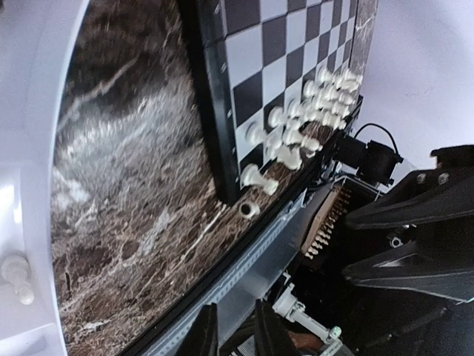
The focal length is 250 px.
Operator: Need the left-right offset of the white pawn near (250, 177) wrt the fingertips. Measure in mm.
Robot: right: 13
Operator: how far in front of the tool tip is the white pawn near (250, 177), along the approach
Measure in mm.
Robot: 122
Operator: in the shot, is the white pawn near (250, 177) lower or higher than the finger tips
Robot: higher
